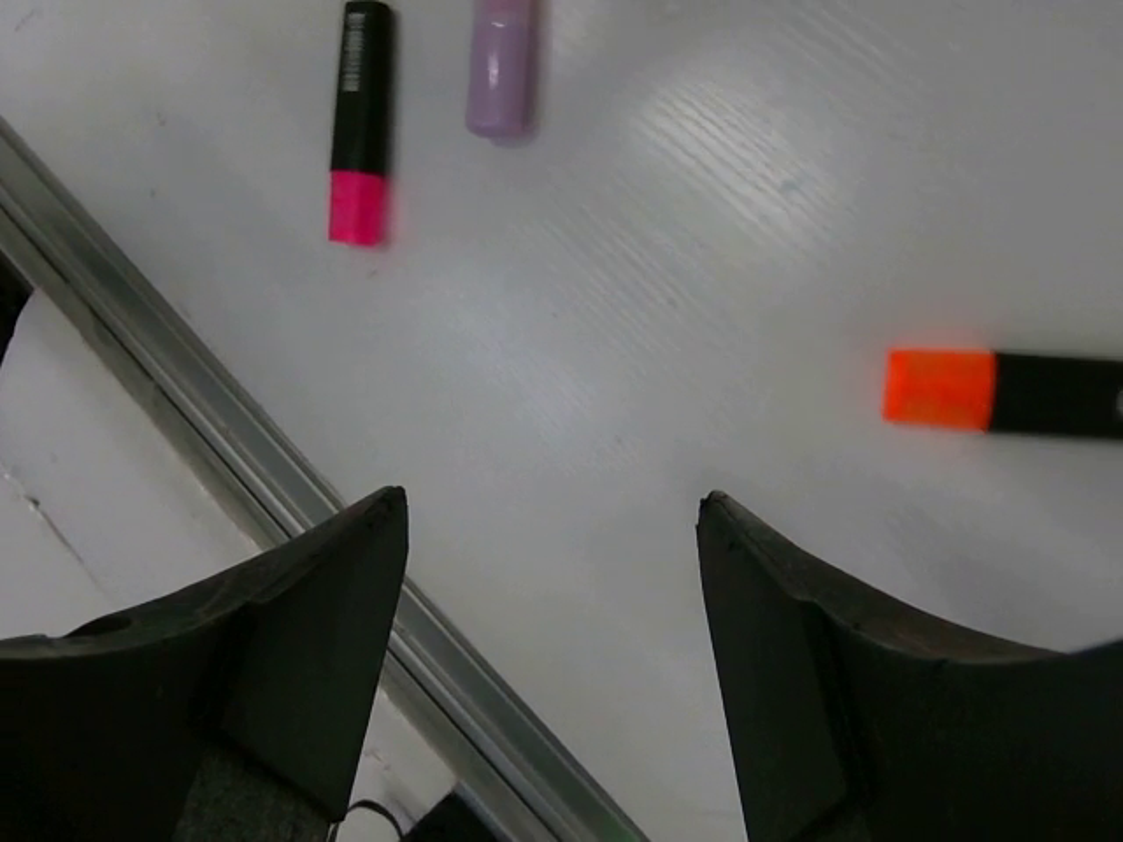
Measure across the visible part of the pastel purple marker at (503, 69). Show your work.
Physical size: about 2.5 cm
Edges: (471, 67), (533, 71)
Size in the image = sqrt((533 - 471)^2 + (71 - 67)^2) = 62 px
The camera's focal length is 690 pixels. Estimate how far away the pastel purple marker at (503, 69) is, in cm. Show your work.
Depth = focal length * physical size / size in the image = 690 * 2.5 / 62 = 27.8 cm
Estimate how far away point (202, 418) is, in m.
0.403
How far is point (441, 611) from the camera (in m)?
0.351
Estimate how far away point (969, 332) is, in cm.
23.3
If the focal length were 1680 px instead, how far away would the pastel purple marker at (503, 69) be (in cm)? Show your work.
Depth = focal length * physical size / size in the image = 1680 * 2.5 / 62 = 67.7 cm
